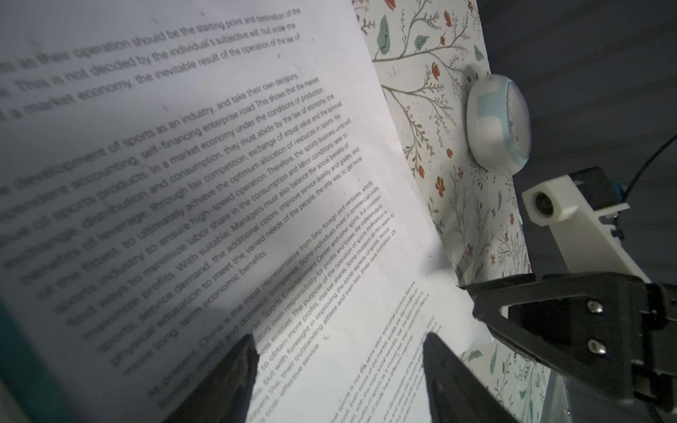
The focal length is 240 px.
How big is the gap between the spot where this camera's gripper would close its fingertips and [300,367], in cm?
3.6

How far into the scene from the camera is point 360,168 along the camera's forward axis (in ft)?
0.506

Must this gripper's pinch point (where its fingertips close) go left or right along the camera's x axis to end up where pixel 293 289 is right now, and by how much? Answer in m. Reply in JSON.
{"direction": "left", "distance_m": 0.022}

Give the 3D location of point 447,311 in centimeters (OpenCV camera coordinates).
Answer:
(9.6, 8.2, 20.9)

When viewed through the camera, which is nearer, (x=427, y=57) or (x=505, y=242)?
(x=427, y=57)

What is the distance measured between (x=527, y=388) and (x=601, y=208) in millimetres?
287

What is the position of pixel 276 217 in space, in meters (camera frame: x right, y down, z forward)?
(-0.030, 0.003, 0.115)

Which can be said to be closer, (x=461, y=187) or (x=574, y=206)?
(x=574, y=206)

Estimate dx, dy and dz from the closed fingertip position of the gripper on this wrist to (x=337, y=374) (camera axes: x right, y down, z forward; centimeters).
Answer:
(0.0, 3.4, 3.7)

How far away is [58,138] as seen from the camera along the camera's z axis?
0.072 metres

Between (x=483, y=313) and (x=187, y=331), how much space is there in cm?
17.3

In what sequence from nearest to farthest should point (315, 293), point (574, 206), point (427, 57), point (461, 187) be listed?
point (315, 293)
point (574, 206)
point (427, 57)
point (461, 187)

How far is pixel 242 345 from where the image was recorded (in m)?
0.084

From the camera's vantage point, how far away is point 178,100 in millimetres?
92

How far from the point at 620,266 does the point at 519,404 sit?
0.246 meters

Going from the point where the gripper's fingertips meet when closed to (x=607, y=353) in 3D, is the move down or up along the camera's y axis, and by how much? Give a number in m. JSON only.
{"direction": "down", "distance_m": 0.025}

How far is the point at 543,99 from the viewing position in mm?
359

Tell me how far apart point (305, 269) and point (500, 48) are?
0.458 metres

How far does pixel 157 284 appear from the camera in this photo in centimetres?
8.4

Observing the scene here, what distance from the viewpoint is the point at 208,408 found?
6.1 centimetres

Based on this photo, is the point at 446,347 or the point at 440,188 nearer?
the point at 446,347

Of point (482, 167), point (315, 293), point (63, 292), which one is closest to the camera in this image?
point (63, 292)

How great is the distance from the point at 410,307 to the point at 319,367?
8.3 cm

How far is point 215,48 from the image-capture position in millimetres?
102

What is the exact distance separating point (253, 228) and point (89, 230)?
52 mm

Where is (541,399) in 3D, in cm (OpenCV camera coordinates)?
(31.3, 27.2, 36.5)

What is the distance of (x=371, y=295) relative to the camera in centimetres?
15.2
